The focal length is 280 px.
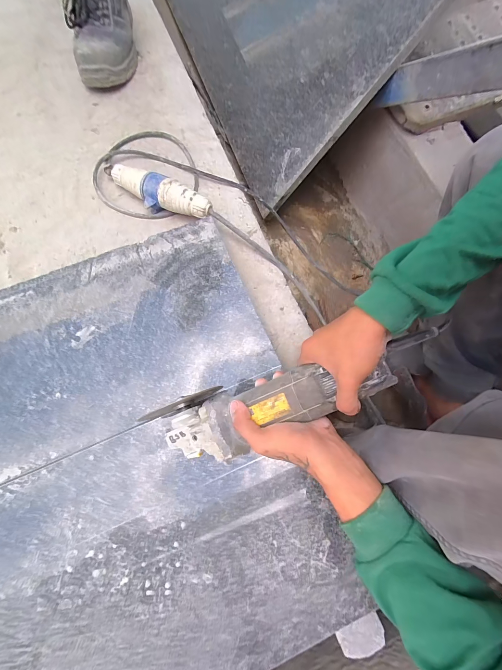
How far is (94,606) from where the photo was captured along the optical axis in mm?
342

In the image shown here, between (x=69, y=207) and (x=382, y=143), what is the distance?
0.62 meters

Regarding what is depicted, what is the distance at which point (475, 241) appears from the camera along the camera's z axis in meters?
0.24

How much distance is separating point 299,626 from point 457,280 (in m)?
0.43

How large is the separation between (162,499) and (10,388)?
0.883 feet

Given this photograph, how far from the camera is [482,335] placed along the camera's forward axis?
1.349 feet

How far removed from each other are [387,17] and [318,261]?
0.41 m

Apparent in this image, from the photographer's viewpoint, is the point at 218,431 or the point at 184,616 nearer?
the point at 218,431

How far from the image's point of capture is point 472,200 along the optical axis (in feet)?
0.80

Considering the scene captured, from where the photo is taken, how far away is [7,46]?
639 mm

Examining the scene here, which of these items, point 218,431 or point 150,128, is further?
point 150,128

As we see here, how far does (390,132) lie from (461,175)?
252mm

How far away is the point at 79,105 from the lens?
0.60 metres

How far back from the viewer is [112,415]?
1.301ft

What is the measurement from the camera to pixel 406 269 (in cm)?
25.1

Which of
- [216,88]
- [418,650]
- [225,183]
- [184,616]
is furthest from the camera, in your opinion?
[216,88]

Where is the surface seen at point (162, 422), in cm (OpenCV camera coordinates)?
(-12.4, 12.3, 39.5)

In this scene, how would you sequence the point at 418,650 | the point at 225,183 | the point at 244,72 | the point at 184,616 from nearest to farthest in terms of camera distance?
the point at 418,650 → the point at 184,616 → the point at 225,183 → the point at 244,72

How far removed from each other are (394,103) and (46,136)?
2.190 ft

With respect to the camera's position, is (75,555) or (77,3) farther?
(77,3)

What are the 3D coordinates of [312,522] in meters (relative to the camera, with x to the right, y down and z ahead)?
(0.081, 0.246, 0.368)

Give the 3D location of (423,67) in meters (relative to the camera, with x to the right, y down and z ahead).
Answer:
(0.255, -0.395, 0.415)

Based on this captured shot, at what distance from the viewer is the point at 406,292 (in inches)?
9.73
